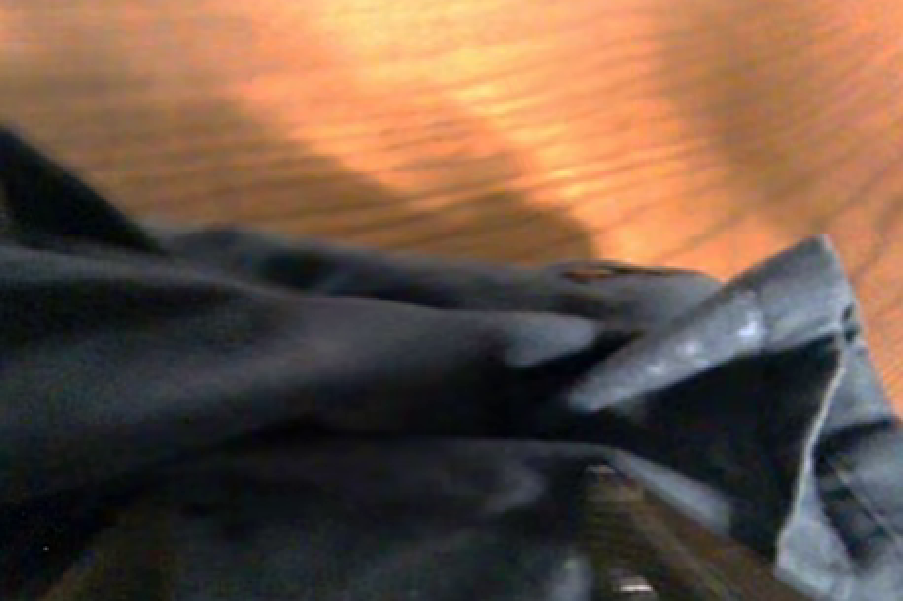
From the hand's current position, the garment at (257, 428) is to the left.
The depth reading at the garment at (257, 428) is 4.8 inches.
